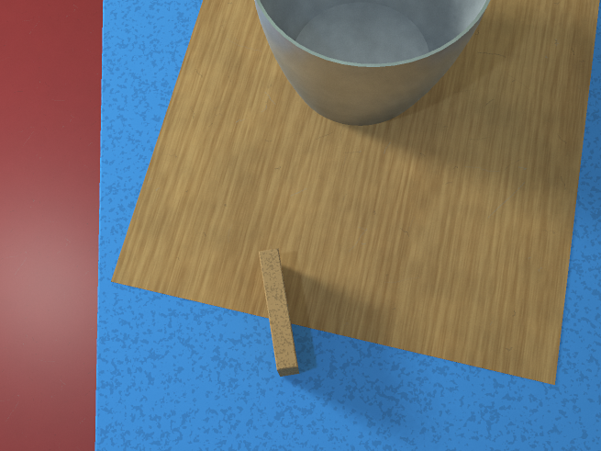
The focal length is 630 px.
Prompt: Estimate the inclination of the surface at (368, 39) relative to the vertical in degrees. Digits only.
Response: 90

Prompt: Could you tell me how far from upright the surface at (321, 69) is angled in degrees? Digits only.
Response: 3

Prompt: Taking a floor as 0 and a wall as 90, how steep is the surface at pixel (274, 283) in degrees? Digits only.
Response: 0

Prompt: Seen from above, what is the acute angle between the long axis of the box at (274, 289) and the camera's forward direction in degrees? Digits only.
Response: 6

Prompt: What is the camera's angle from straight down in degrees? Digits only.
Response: 19

